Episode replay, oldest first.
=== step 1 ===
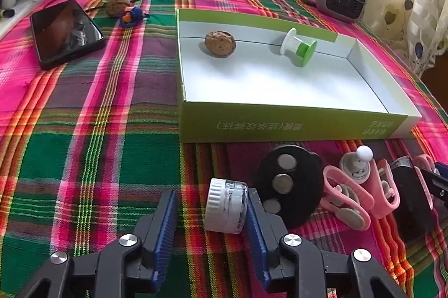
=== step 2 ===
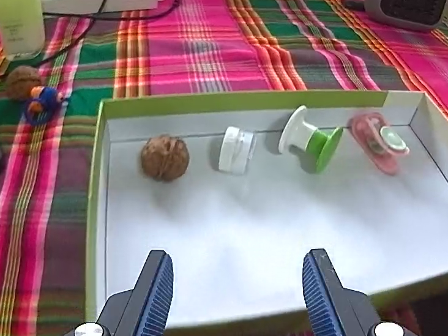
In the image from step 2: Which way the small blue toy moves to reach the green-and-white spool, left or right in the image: right.
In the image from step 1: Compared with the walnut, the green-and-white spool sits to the right in the photo.
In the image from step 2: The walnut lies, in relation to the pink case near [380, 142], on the left side of it in the image.
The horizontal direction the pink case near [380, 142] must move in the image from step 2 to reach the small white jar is left.
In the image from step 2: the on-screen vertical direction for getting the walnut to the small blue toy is up
